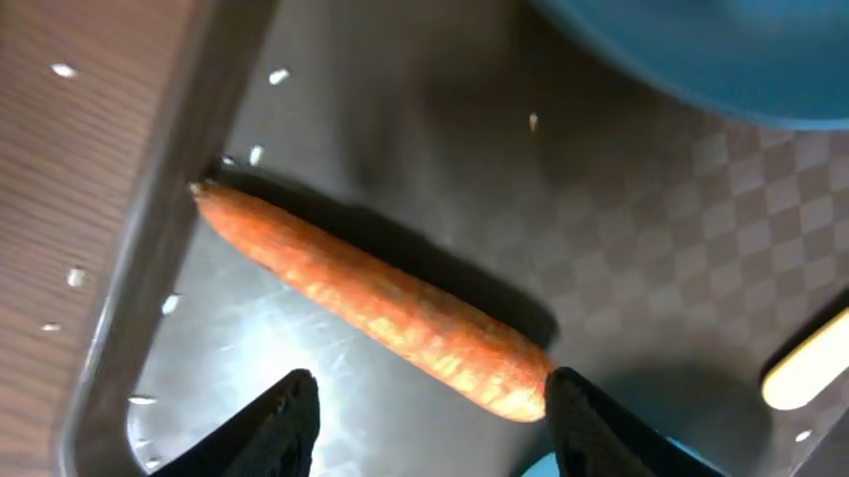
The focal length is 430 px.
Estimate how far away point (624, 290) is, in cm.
15.9
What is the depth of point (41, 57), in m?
0.119
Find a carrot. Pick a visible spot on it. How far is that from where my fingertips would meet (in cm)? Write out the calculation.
Where the fingertips would meet: at (423, 391), depth ≈ 9.5 cm
Carrot: at (443, 335), depth ≈ 13.3 cm
Forward = object depth - fingertip depth = 13.3 - 9.5 = 3.8 cm
Right of the fingertips ≈ 0.6 cm
Down from the fingertips ≈ -0.4 cm
Straight-line distance = √(forward² + right² + down²) = √(3.8² + 0.6² + (-0.4)²) = 3.9 cm
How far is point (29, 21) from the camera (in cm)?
11.7
